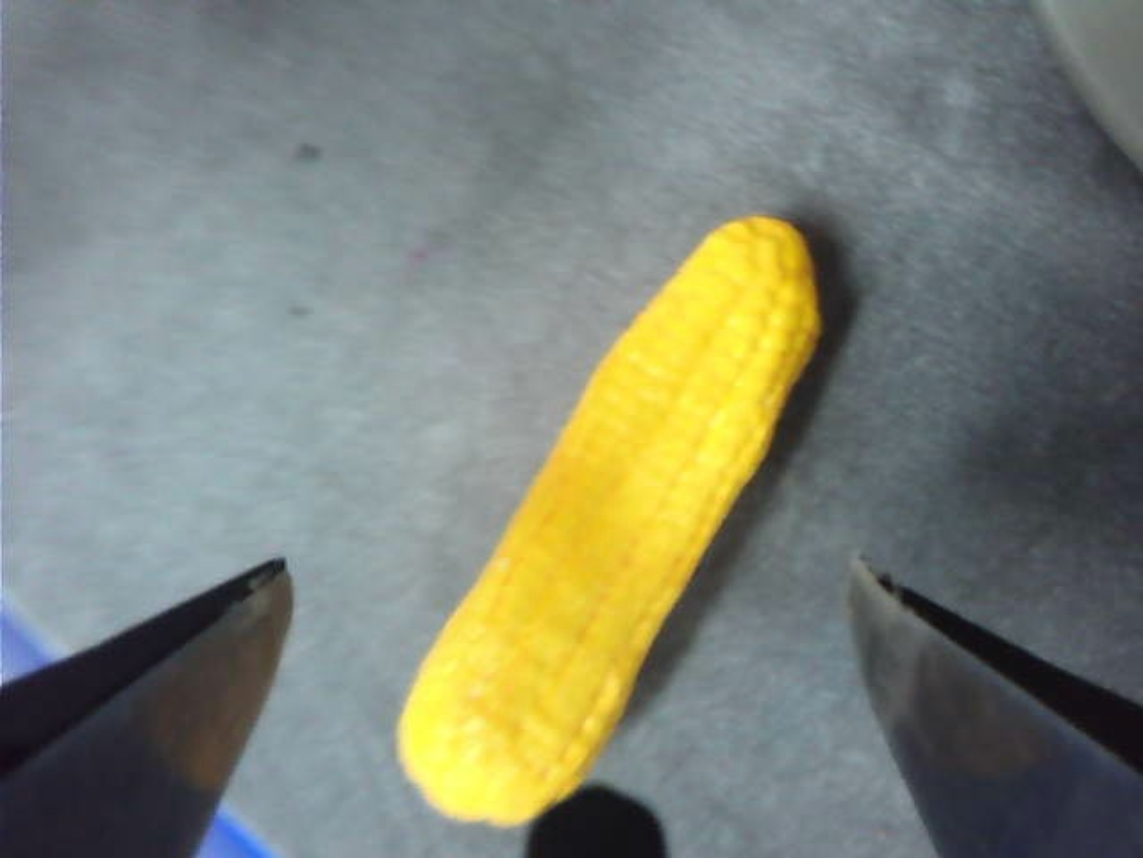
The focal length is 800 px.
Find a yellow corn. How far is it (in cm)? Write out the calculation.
Location: (522, 689)
Opposite edges: (448, 814), (794, 230)
Span in the image = sqrt((794 - 448)**2 + (814 - 230)**2) = 679 px
True span ~ 13.4 cm
Depth = focal length * true span / span in the image = 800 * 13.4 / 679 = 15.8 cm
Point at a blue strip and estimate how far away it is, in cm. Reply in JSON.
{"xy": [25, 653], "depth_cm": 22.8}
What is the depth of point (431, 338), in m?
0.20
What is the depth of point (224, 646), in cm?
10.6
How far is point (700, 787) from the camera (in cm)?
18.3
